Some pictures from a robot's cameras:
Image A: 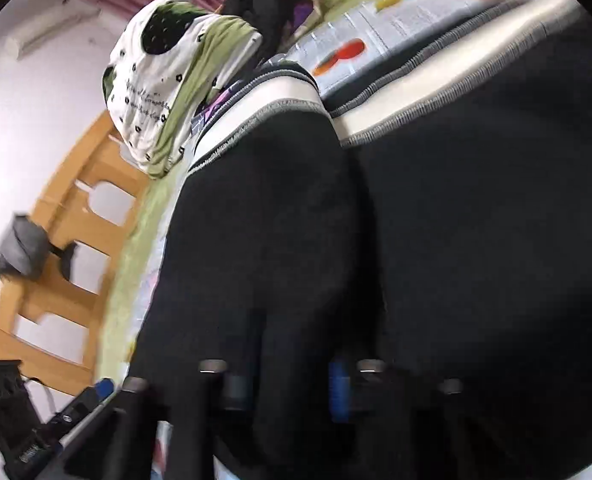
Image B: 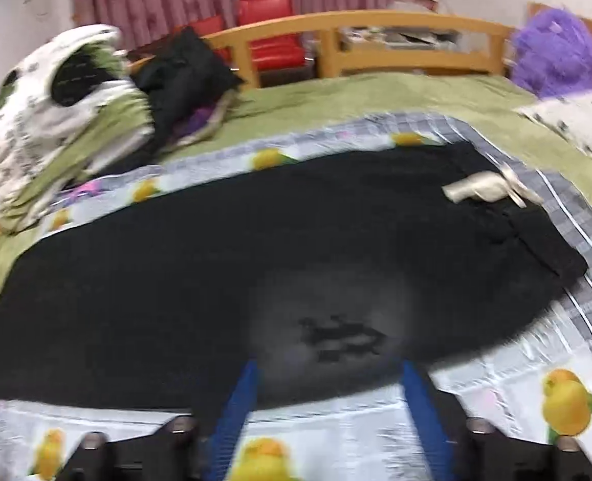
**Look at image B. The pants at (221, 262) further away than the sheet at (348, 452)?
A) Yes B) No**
A

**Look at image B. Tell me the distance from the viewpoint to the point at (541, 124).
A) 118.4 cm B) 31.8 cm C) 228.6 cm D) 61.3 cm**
D

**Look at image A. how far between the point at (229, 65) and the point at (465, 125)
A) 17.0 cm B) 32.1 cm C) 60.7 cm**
C

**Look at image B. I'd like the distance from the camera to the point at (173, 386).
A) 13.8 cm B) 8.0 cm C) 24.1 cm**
C

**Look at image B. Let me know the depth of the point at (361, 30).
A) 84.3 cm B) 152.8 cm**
B

